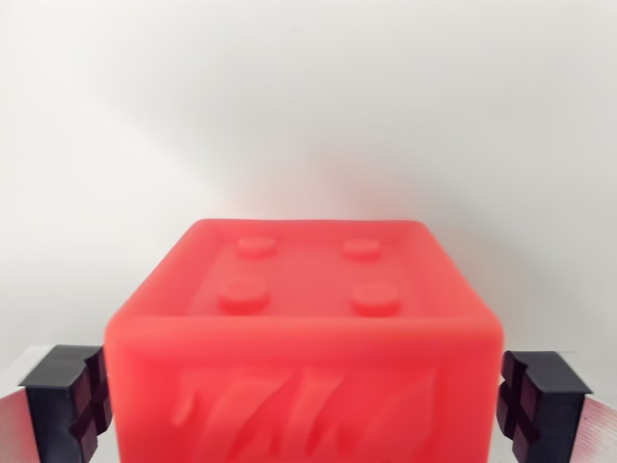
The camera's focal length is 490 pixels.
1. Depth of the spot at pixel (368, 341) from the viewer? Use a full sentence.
The z-distance from the camera to the spot at pixel (368, 341) is 0.068 m.
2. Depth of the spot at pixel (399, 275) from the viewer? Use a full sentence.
The z-distance from the camera to the spot at pixel (399, 275) is 0.086 m.
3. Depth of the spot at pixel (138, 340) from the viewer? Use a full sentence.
The z-distance from the camera to the spot at pixel (138, 340) is 0.067 m.
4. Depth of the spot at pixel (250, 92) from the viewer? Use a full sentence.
The z-distance from the camera to the spot at pixel (250, 92) is 0.110 m.
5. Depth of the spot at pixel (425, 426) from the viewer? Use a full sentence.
The z-distance from the camera to the spot at pixel (425, 426) is 0.072 m.
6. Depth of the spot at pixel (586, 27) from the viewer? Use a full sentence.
The z-distance from the camera to the spot at pixel (586, 27) is 0.106 m.
